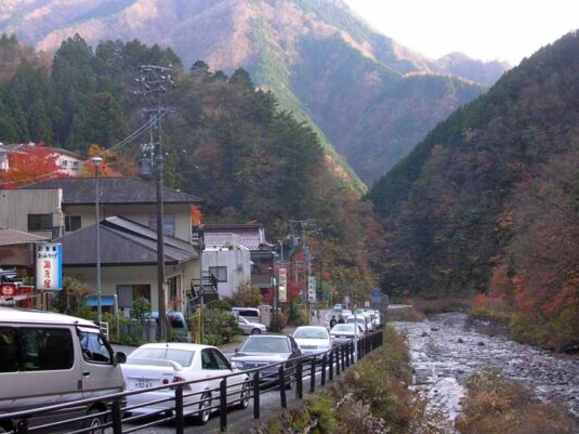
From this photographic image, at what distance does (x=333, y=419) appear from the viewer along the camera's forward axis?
45.5 ft

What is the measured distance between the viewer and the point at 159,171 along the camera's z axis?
92.0ft

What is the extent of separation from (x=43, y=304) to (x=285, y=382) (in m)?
17.2

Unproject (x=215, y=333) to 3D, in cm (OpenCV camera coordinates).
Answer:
(-375, 597, 3908)

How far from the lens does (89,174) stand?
66.1m

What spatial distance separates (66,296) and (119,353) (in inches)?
871

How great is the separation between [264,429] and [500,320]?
65.9 metres

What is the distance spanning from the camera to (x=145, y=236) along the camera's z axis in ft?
142

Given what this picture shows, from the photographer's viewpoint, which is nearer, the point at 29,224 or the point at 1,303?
the point at 1,303

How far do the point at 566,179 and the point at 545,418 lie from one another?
2632cm

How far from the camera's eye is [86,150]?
73.5 m

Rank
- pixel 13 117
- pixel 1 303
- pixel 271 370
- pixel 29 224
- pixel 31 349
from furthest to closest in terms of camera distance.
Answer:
pixel 13 117
pixel 29 224
pixel 1 303
pixel 271 370
pixel 31 349

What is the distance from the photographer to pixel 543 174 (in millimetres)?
72537

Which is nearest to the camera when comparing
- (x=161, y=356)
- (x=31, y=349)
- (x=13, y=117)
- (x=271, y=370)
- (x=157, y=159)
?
(x=31, y=349)

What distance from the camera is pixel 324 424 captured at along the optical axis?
1341cm

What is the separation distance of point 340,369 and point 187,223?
108 ft

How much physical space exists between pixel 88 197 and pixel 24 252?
2477 centimetres

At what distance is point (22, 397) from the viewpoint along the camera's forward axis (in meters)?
8.93

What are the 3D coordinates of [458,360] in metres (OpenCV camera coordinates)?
(9.54, 8.13, 42.95)

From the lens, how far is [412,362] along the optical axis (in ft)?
139

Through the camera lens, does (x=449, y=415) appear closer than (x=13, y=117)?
Yes

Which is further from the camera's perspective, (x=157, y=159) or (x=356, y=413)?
(x=157, y=159)

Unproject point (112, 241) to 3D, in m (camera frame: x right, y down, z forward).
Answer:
(-8.91, 1.25, 38.57)
